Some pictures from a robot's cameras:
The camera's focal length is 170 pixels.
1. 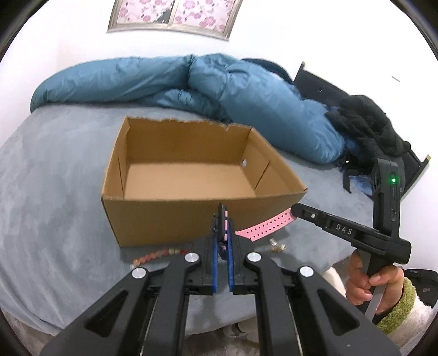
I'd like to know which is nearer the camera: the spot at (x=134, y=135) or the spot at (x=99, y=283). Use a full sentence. Between the spot at (x=134, y=135) and the spot at (x=99, y=283), the one more in the foreground is the spot at (x=99, y=283).
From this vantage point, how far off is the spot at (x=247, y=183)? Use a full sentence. The camera sees the spot at (x=247, y=183) at a depth of 41.1 centimeters.
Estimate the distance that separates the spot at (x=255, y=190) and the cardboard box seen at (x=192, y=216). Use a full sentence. A string stretched from the spot at (x=255, y=190) to the cardboard box seen at (x=192, y=216) would measure 22.5 centimeters.
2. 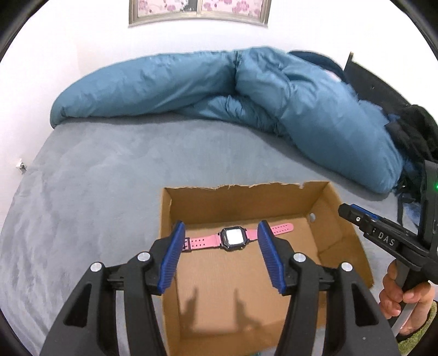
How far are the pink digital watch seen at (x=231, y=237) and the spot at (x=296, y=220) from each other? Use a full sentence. distance from the pink digital watch seen at (x=231, y=237) to the spot at (x=296, y=220) is roughly 15.8 centimeters
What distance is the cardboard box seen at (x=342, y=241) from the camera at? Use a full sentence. The distance between the lens and the cardboard box seen at (x=342, y=241) is 22.8 centimeters.
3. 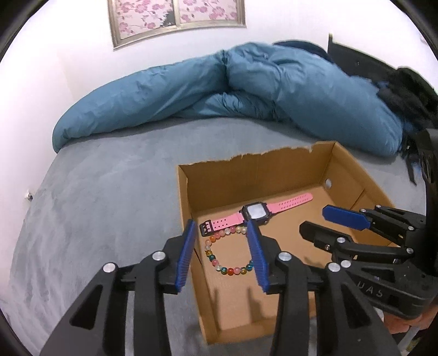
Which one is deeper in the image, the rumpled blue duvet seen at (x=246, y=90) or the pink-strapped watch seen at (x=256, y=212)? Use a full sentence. Of the two, the pink-strapped watch seen at (x=256, y=212) and the rumpled blue duvet seen at (x=246, y=90), the farther is the rumpled blue duvet.
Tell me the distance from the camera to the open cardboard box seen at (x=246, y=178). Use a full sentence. The image puts the open cardboard box seen at (x=246, y=178) at a depth of 27.1 centimeters.
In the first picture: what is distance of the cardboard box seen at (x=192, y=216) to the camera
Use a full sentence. The depth of the cardboard box seen at (x=192, y=216) is 20.1 centimeters.
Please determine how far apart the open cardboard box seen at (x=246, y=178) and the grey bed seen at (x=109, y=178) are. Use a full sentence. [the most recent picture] Measured in 3D, the distance from the open cardboard box seen at (x=246, y=178) to the grey bed seen at (x=109, y=178) is 35.0 centimeters.
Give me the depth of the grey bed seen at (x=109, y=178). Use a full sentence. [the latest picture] The camera's distance to the grey bed seen at (x=109, y=178) comes out to 37.7 centimeters.
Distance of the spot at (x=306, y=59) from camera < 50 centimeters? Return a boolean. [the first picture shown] False
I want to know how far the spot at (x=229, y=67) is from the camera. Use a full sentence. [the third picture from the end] The image puts the spot at (x=229, y=67) at a depth of 57.8 centimeters.
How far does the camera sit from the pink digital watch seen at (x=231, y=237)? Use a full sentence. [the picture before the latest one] The image puts the pink digital watch seen at (x=231, y=237) at a depth of 28.4 centimeters.
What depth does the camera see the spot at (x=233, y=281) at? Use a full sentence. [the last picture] Looking through the camera, the spot at (x=233, y=281) is about 21.2 centimeters away.
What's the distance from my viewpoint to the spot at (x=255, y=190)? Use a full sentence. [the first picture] Along the camera's viewing axis, the spot at (x=255, y=190) is 39.0 centimeters out.
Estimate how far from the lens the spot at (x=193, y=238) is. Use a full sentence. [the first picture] The range from the camera to the spot at (x=193, y=238) is 24.7 centimeters.
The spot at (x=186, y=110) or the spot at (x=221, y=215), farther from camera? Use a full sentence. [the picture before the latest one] Between the spot at (x=186, y=110) and the spot at (x=221, y=215), the object deeper in the scene is the spot at (x=186, y=110).
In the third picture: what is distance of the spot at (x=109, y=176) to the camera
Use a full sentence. The range from the camera to the spot at (x=109, y=176) is 38.2 centimeters.
